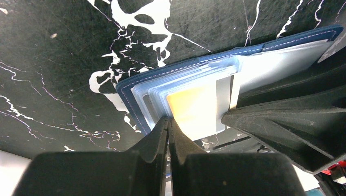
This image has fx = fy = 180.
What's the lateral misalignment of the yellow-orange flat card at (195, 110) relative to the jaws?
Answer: right: 0.9 inches
